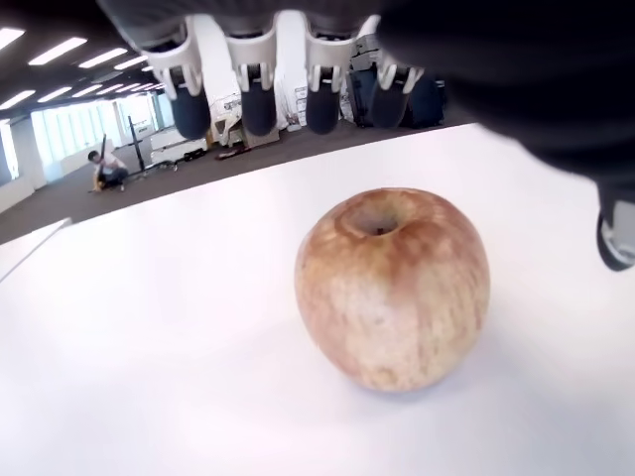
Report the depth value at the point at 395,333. 14.3 cm
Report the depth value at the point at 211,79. 497.1 cm
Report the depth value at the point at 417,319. 14.2 cm
